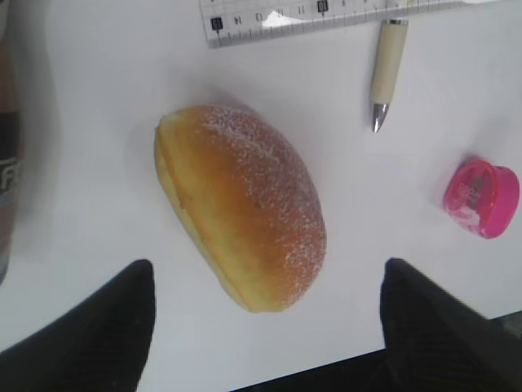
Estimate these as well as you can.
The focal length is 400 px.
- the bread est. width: 6 cm
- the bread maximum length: 10 cm
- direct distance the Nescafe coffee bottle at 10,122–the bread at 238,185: 9 cm
